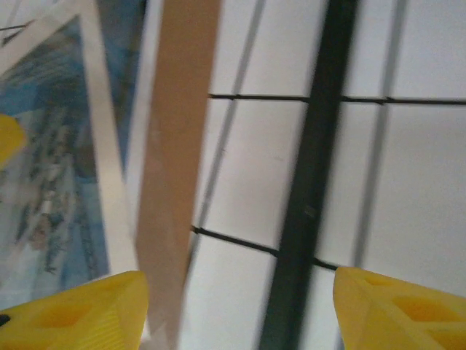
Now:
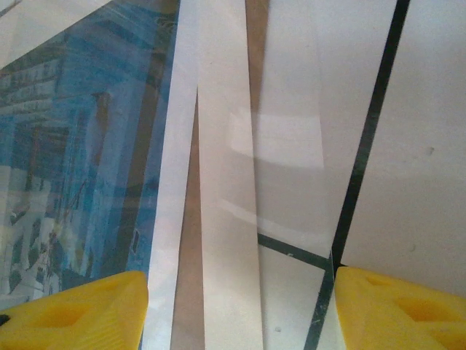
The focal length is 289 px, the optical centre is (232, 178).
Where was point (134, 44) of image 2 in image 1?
[138, 23]
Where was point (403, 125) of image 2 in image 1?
[261, 36]
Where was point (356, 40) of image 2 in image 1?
[245, 9]
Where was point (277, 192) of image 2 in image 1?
[211, 73]
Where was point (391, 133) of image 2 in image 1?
[257, 40]
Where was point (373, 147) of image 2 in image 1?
[251, 47]
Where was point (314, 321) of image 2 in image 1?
[226, 121]
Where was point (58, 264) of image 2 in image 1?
[78, 149]
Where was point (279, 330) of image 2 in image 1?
[211, 130]
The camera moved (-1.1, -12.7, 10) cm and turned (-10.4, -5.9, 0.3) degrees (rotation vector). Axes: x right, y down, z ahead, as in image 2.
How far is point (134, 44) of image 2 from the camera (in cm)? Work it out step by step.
Match in image 1: (138, 23)
Lens distortion: small
Without the rotation = (138, 23) rotated by (10.4, 5.9, -0.3) degrees = (160, -46)
Parallax in y = -46 - 44 = -90 px
Pixels from centre = -46 - 178 = -224 px
Depth = (focal length × move down - pixels from centre × move ahead) / parallax = (289 × (-12.7) - (-224) × 10) / (-90) = (-3670.3 - (-2240)) / (-90) = -1430.3 / (-90) = 15.9 cm
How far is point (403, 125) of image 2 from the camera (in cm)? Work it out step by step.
Match in image 1: (261, 36)
Lens distortion: small
Without the rotation = (261, 36) rotated by (10.4, 5.9, -0.3) degrees = (296, -40)
Parallax in y = -40 - 125 = -165 px
Pixels from centre = -40 - 178 = -218 px
Depth = (focal length × move down - pixels from centre × move ahead) / parallax = (289 × (-12.7) - (-218) × 10) / (-165) = (-3670.3 - (-2180)) / (-165) = -1490.3 / (-165) = 9.0 cm
